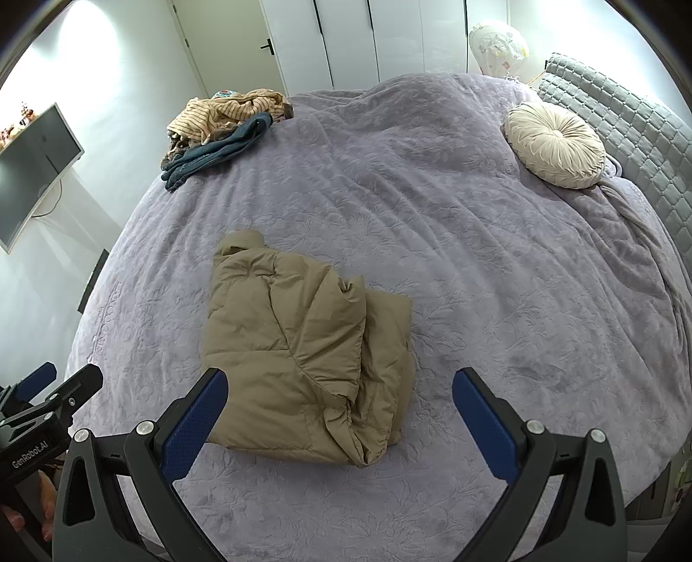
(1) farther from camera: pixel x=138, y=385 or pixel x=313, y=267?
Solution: Pixel x=138, y=385.
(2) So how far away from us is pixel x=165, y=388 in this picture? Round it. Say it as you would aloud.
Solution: Forty-two centimetres.
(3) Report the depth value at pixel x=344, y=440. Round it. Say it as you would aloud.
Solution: Twenty-seven centimetres.
